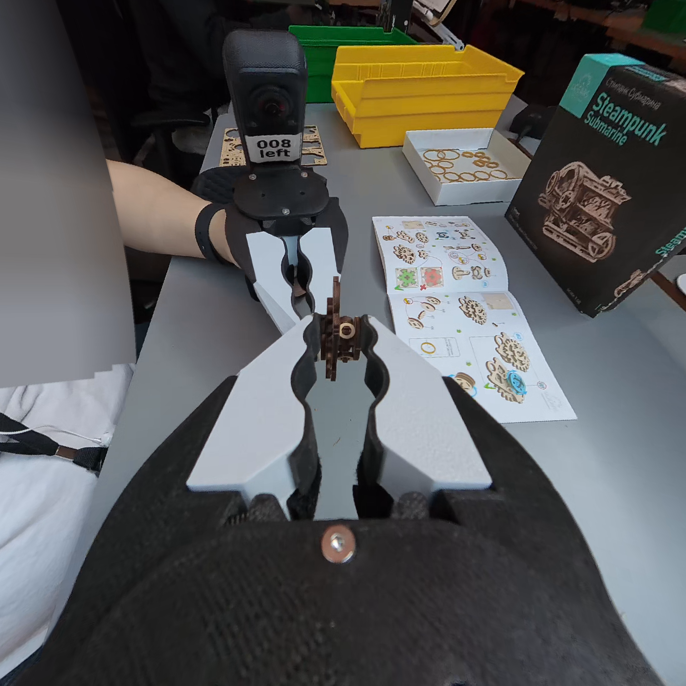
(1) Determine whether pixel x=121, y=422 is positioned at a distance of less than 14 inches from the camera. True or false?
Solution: True
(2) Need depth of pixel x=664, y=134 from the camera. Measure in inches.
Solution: 8.9 inches
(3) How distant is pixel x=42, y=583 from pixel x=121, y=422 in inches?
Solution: 5.4 inches
